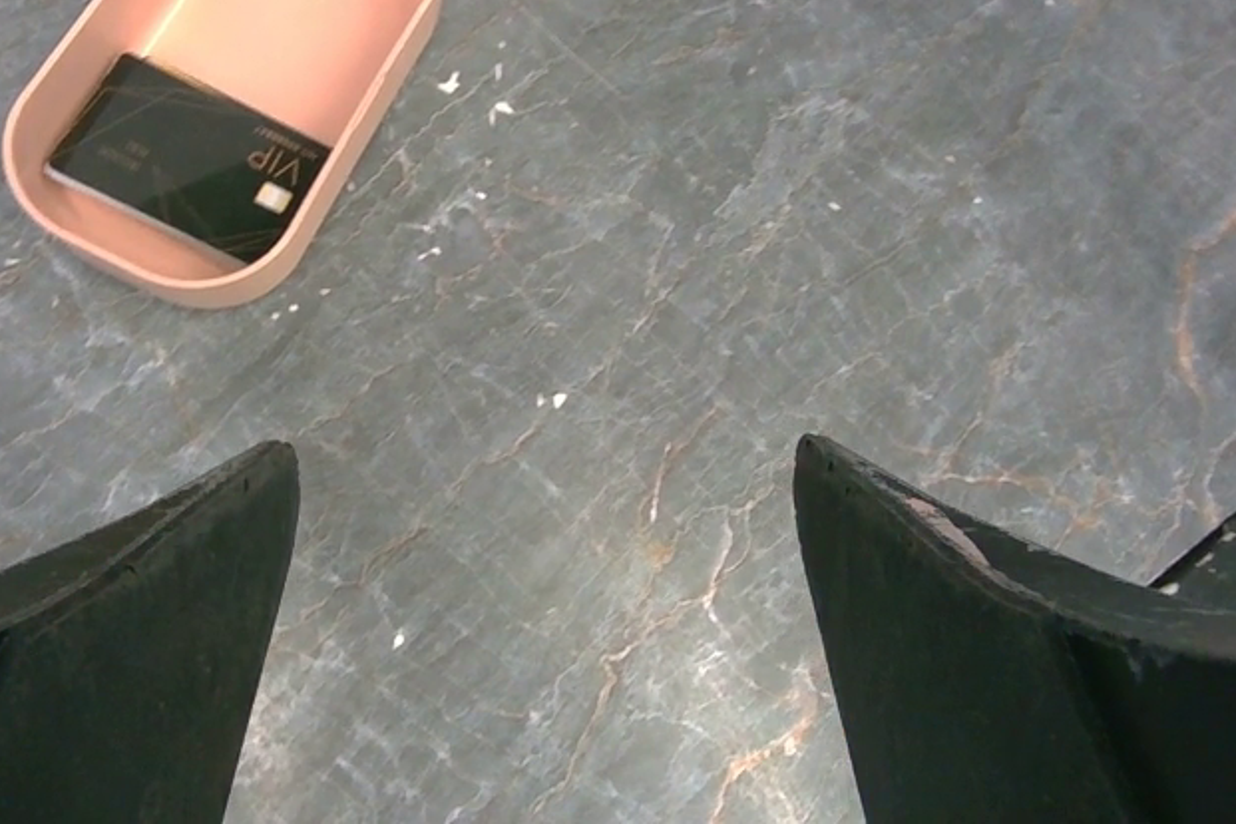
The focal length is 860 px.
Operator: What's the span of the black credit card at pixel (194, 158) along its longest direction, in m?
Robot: 0.084 m
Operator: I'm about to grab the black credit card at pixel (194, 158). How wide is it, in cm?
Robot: 5.4 cm
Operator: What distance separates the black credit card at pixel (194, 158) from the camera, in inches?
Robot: 12.5 in
